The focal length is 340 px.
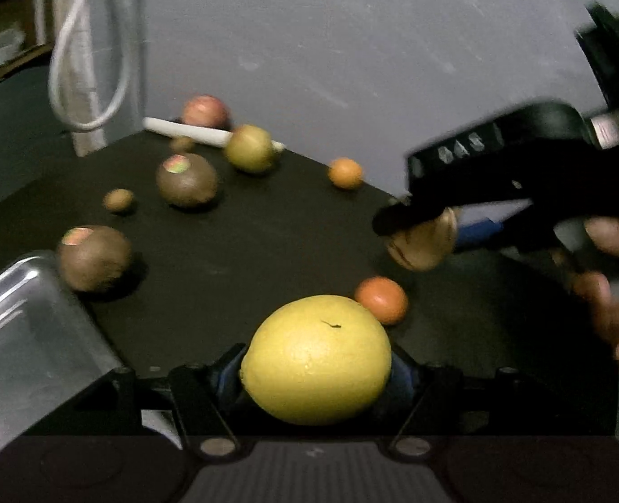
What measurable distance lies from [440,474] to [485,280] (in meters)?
0.261

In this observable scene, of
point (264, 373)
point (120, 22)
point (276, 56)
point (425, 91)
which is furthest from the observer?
point (120, 22)

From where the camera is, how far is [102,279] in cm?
20.6

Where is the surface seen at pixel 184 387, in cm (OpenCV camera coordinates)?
(-3.7, 3.9, 8.6)

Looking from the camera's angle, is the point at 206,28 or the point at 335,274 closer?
the point at 335,274

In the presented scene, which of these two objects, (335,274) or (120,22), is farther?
(120,22)

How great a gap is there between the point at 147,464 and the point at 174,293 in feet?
0.649

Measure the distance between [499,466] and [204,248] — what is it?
26.2cm

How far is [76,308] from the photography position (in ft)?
0.642

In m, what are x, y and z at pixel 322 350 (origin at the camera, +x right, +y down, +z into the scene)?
(0.004, 0.035, 0.113)

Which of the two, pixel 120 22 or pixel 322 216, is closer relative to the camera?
pixel 322 216

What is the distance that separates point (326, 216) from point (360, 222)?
0.033 m

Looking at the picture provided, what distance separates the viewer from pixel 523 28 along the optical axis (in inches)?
7.38

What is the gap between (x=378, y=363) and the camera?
0.117 metres

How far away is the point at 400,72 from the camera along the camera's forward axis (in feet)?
0.941

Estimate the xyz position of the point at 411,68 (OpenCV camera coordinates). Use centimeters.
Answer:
(9.7, -17.8, 27.7)

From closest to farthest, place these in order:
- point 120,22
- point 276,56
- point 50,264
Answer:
1. point 50,264
2. point 276,56
3. point 120,22

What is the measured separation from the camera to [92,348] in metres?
0.176

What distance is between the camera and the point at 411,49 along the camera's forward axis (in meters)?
0.265

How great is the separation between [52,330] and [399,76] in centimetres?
37.8

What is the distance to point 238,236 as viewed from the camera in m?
0.285

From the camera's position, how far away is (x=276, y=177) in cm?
36.5

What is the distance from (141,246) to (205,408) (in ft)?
0.757
